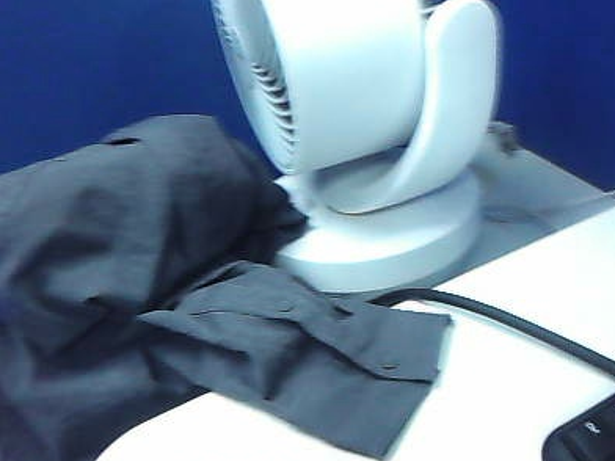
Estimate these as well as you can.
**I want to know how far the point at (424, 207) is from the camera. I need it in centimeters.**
Roughly 59 centimeters.

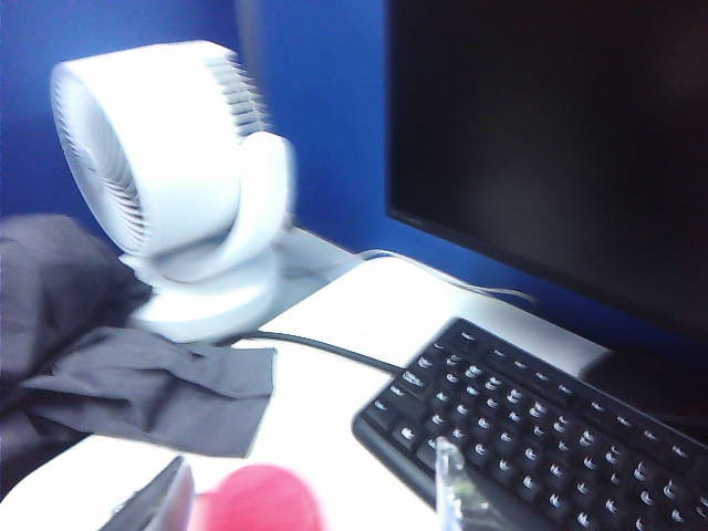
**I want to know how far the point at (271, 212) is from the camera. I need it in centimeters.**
Roughly 53 centimeters.

